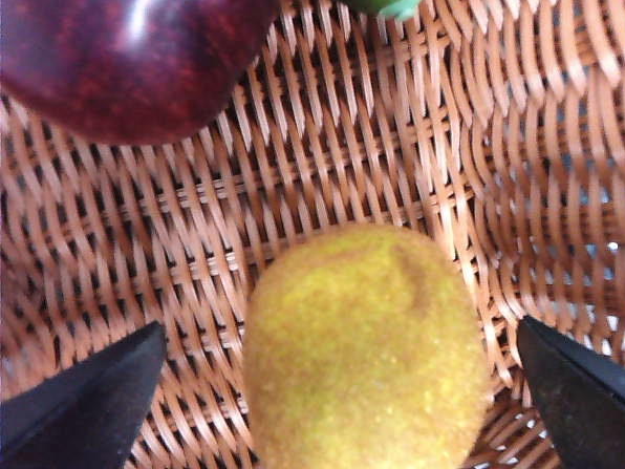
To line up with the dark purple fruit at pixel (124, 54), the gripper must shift left.
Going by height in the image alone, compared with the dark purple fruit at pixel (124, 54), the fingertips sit lower.
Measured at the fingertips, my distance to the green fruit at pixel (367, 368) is 3 cm.
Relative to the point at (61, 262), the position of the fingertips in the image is lower.
